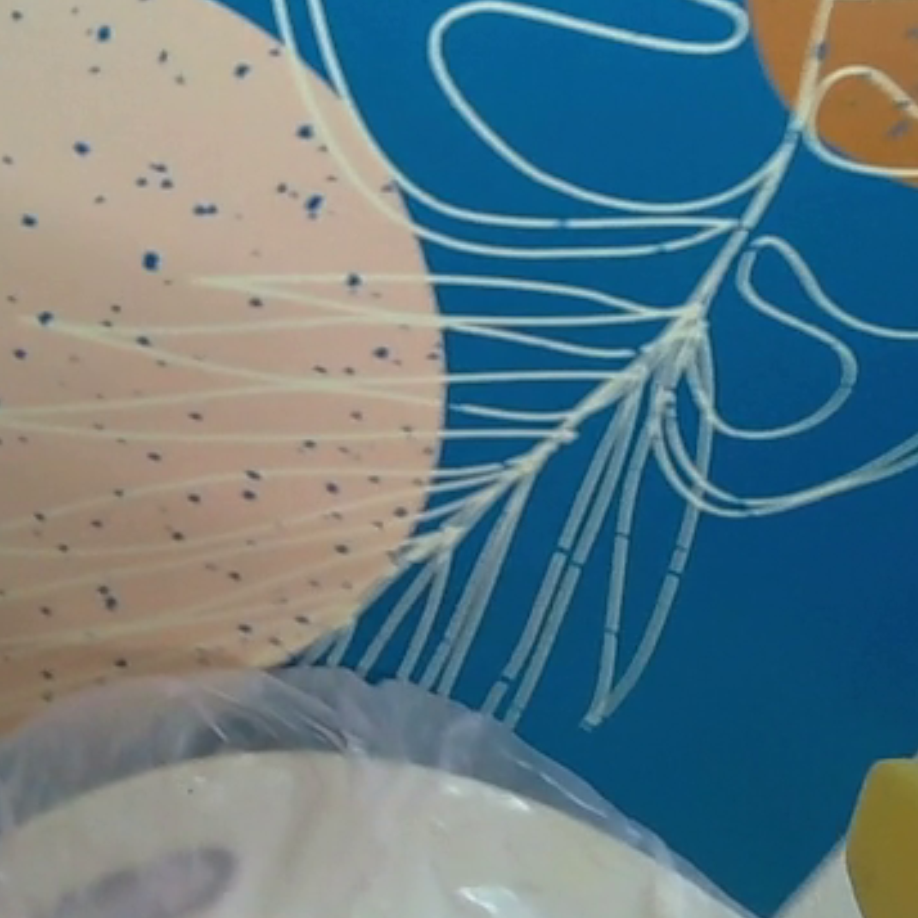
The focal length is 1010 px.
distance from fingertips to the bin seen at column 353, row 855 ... 0.15 m
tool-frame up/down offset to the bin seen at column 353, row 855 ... 0.11 m down
